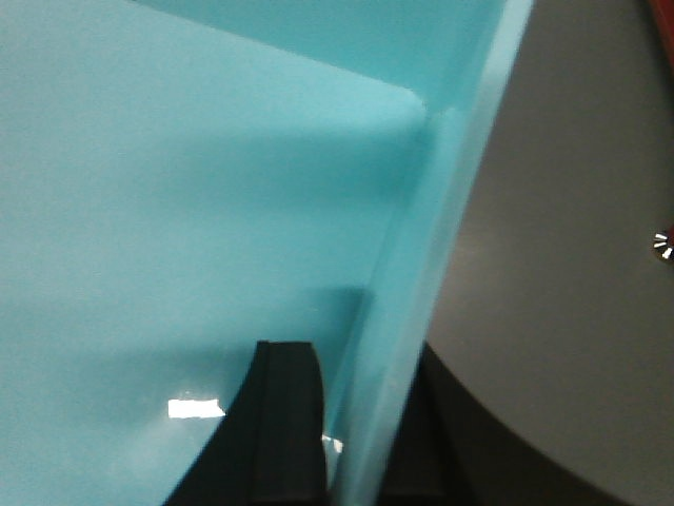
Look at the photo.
Q: How far into the scene is the light blue bin near column 158, row 211, counting from the camera? I need it in metres.
A: 0.16
Q: How far into the scene is the spot at column 138, row 193, counting from the camera? I need it in metres.
A: 0.16
Q: How far into the scene is the spot at column 283, row 114, counting from the camera? I need it in metres.
A: 0.17
Q: How far into the scene is the spot at column 476, row 39, counting from the camera? I need it in metres.
A: 0.11
